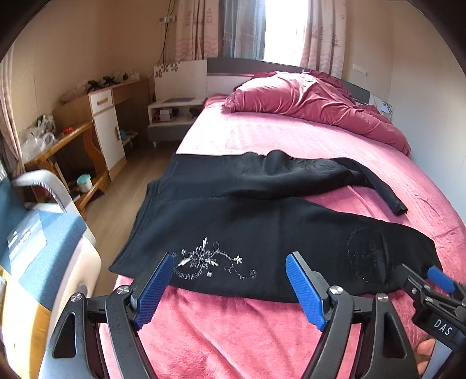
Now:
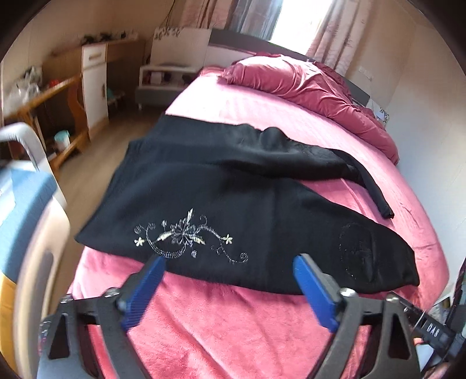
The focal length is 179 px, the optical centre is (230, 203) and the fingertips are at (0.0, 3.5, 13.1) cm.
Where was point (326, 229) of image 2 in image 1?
[332, 238]
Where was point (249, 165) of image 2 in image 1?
[253, 192]
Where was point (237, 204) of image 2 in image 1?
[245, 228]
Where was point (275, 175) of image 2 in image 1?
[279, 196]
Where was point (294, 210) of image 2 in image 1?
[299, 225]
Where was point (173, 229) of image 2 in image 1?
[191, 256]
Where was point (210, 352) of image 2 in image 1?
[225, 356]
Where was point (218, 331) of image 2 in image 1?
[232, 338]
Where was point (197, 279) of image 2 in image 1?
[214, 295]
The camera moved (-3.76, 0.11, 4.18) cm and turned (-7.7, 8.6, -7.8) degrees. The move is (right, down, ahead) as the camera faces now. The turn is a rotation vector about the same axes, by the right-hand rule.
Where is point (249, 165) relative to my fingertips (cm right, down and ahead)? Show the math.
Same point in image 1: (253, 192)
Lens distortion: small
Without the rotation = (253, 192) rotated by (7.7, -8.6, 7.8) degrees = (229, 169)
Disparity in x = 229 - 249 = -20 px
Pixels from centre = 229 - 230 = -1 px
Depth = (focal length * move right - pixels from centre * move ahead) / disparity = (179 * (-3.76) - (-1) * 4.18) / (-20) = (-673.04 - (-4.18)) / (-20) = -668.86 / (-20) = 33.4 cm
Right of the camera ≈ 3.7 cm
Down from the camera ≈ -7.3 cm
From the fingertips = (right, down, depth) - fingertips = (3.7, -7.3, 33.4) - (0.0, 3.5, 13.1) = (3.7, -10.8, 20.3) cm
Between the fingers? no
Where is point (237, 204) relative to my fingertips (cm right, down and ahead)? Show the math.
Same point in image 1: (245, 228)
Lens distortion: small
Without the rotation = (245, 228) rotated by (7.7, -8.6, 7.8) degrees = (216, 204)
Disparity in x = 216 - 237 = -21 px
Pixels from centre = 216 - 230 = -14 px
Depth = (focal length * move right - pixels from centre * move ahead) / disparity = (179 * (-3.76) - (-14) * 4.18) / (-21) = (-673.04 - (-58.52)) / (-21) = -614.52 / (-21) = 29.3 cm
Right of the camera = (x - centre x) * depth / focal length = (237 - 230) * 29.3 / 179 = 1.1 cm
Down from the camera = (y - centre y) * depth / focal length = (204 - 203) * 29.3 / 179 = 0.2 cm
From the fingertips = (right, down, depth) - fingertips = (1.1, 0.2, 29.3) - (0.0, 3.5, 13.1) = (1.1, -3.3, 16.2) cm
Between the fingers? no
